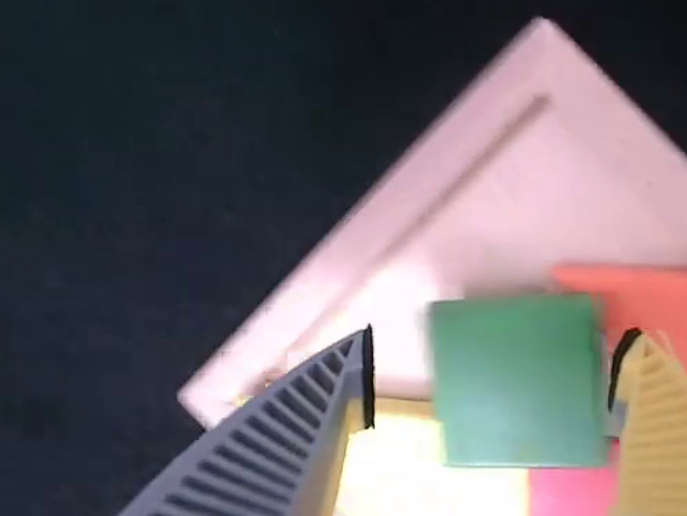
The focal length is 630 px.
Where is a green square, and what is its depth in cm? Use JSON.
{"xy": [514, 381], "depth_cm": 12.7}
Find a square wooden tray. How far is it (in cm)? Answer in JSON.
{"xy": [531, 180], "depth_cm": 13.8}
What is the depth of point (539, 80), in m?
0.13
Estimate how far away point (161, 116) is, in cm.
15.3
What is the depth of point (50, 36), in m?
0.15
